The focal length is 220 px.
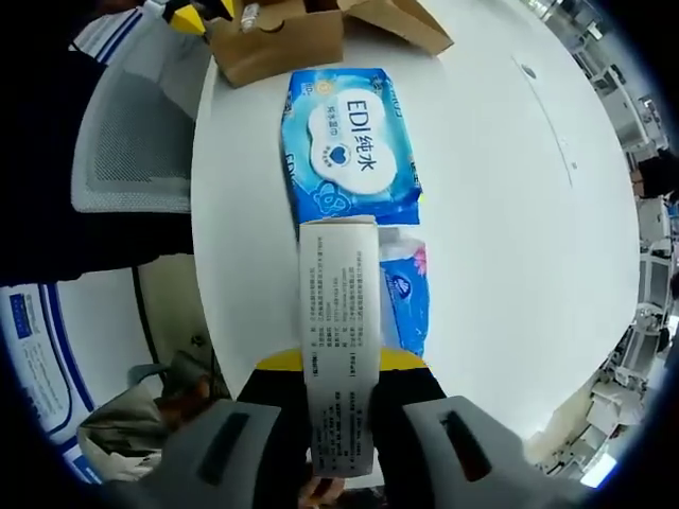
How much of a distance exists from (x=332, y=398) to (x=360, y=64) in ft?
1.111

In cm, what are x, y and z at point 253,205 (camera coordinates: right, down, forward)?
(-9.3, -4.8, 22.1)

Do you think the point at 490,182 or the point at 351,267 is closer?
the point at 351,267

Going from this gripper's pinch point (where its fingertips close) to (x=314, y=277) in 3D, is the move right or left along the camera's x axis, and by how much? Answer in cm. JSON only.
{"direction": "left", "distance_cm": 2.0}

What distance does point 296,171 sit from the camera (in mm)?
184

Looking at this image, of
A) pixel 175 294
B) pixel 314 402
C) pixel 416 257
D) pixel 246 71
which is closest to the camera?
pixel 314 402

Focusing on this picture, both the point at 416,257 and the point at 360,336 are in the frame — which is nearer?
the point at 360,336

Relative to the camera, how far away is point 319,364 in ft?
0.240

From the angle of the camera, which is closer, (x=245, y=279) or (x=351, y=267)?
(x=351, y=267)

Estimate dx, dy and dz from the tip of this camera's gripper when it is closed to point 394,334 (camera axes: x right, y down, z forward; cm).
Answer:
(2.9, 0.8, 2.9)

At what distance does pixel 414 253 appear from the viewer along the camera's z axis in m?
0.172

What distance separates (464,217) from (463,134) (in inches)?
4.20

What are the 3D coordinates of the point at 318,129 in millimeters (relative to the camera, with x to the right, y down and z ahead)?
(-20, -109, 180)

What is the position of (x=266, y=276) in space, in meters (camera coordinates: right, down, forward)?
(-0.075, 0.026, 0.219)

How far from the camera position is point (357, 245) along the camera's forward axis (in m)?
0.079

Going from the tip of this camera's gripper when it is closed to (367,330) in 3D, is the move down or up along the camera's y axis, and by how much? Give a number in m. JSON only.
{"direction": "up", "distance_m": 0.027}

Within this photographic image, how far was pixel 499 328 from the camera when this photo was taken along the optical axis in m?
0.209

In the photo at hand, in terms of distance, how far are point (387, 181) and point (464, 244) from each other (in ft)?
0.361

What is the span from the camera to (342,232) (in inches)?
3.12

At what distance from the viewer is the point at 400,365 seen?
0.082 metres

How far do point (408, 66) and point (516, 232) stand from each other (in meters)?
0.260

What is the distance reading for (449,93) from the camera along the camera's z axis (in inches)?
8.43

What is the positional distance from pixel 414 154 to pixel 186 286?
4.095 ft

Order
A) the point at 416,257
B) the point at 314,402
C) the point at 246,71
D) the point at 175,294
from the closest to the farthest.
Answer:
the point at 314,402, the point at 416,257, the point at 246,71, the point at 175,294

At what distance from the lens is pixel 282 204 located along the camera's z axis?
0.220 meters

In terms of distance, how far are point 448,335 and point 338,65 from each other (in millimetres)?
359

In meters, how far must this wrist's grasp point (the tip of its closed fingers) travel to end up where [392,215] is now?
0.101
